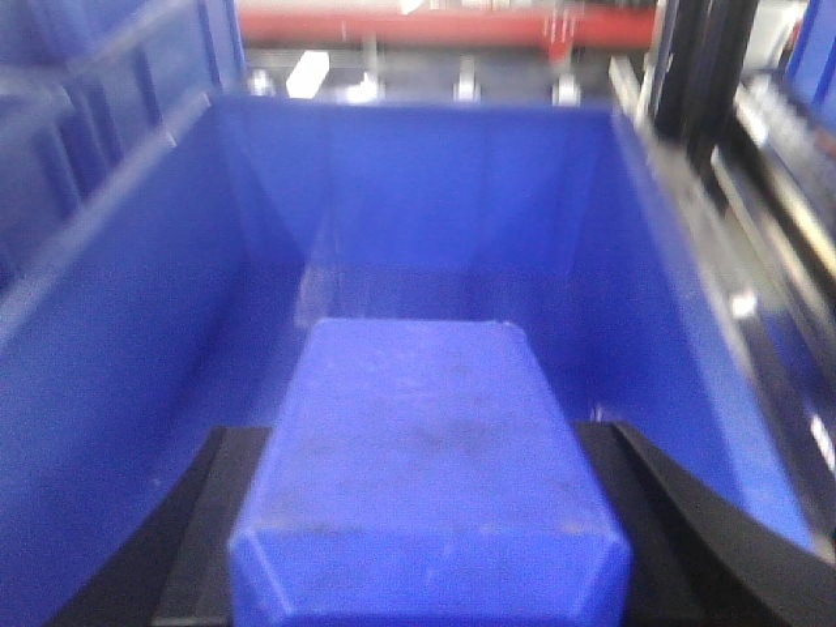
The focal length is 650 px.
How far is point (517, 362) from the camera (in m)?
0.10
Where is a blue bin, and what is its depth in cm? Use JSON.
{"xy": [265, 218], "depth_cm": 60.3}
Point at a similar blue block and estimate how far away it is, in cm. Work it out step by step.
Pixel: (425, 493)
Edge pixels: (257, 473), (591, 473)
Span in the image = 591 - 257 = 334 px
Real span ≈ 3.9 cm
Distance from the camera = focal length * real span / span in the image = 650 * 3.9 / 334 = 7.6 cm
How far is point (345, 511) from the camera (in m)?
0.07
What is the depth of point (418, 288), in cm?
59.4
